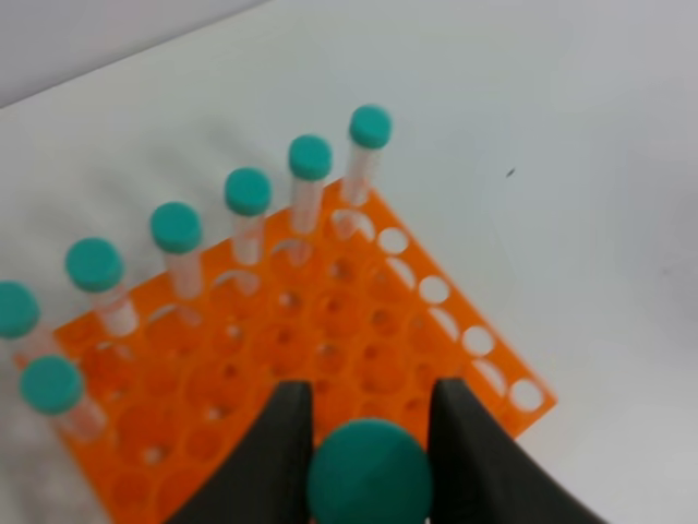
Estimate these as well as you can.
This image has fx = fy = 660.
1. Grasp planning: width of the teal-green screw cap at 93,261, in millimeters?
20mm.
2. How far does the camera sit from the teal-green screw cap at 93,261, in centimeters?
26.6cm.
